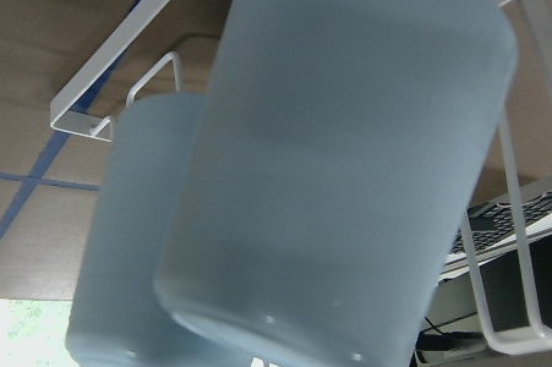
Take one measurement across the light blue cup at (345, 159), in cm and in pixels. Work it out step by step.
Physical span ≈ 6.5 cm
Opposite edges: (203, 112), (468, 200)
Span in pixels = √((468 - 203)² + (200 - 112)²) = 279 px
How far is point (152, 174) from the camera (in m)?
0.170
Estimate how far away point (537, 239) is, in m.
0.574
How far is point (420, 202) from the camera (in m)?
0.120
